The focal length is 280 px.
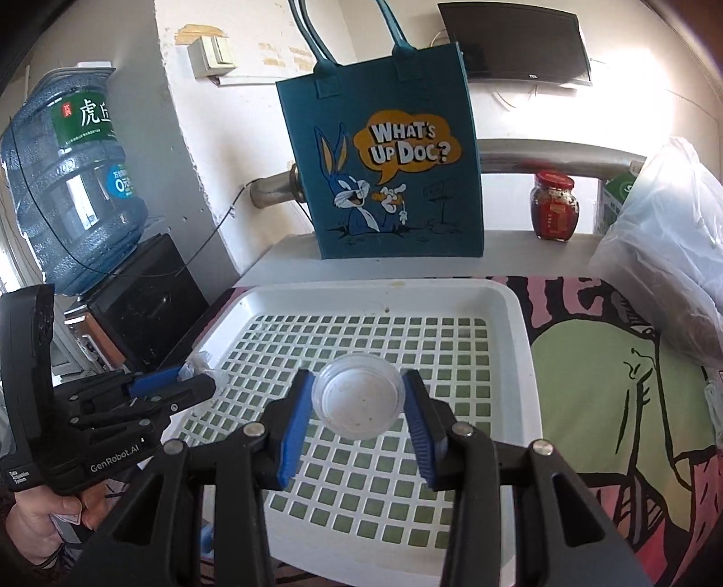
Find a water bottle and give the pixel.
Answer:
(72, 189)

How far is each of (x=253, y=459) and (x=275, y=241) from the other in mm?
579

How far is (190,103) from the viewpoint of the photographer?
0.321 m

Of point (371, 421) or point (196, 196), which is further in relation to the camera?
point (196, 196)

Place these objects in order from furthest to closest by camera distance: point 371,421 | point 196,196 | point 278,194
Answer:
point 278,194
point 196,196
point 371,421

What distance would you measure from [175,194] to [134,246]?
124mm

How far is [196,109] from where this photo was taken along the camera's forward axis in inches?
13.29

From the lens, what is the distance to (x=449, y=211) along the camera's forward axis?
0.347 metres

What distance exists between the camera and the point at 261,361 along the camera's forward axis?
268 mm

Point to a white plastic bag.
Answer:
[668, 271]

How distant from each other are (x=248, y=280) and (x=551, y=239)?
1.649ft

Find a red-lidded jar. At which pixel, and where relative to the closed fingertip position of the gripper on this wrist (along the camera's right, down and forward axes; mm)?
(555, 207), offset (289, -179, 184)

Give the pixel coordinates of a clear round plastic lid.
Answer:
[358,401]

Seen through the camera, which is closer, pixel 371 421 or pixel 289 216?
pixel 371 421

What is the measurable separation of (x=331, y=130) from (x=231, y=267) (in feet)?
1.021

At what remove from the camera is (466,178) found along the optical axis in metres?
0.310

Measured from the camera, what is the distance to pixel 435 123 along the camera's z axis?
0.927 ft

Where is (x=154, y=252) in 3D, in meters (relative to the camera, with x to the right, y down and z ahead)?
(-0.364, -0.094, 0.393)

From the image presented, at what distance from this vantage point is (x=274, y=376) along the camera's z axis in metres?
0.247

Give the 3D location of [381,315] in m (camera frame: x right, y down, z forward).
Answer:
(0.023, 0.010, 0.282)

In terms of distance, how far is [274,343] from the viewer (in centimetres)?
28.3
